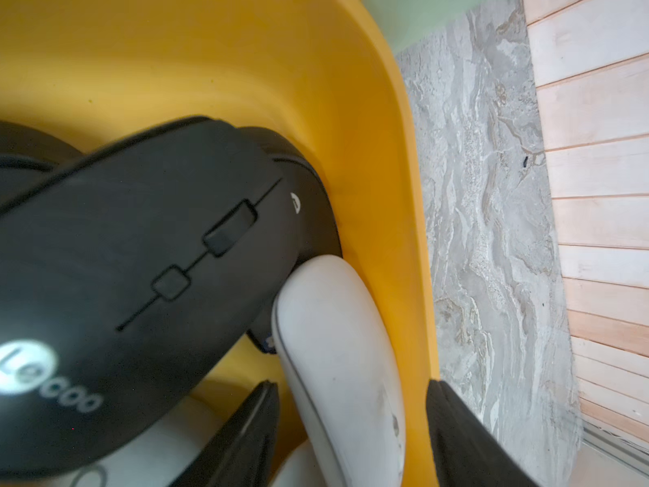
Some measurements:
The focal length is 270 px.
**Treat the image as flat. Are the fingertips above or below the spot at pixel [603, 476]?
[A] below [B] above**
B

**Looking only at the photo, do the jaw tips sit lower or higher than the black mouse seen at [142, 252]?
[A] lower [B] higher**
A

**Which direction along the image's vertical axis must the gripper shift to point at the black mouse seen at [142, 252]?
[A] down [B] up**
B

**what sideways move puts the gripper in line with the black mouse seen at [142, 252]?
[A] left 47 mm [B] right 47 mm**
A

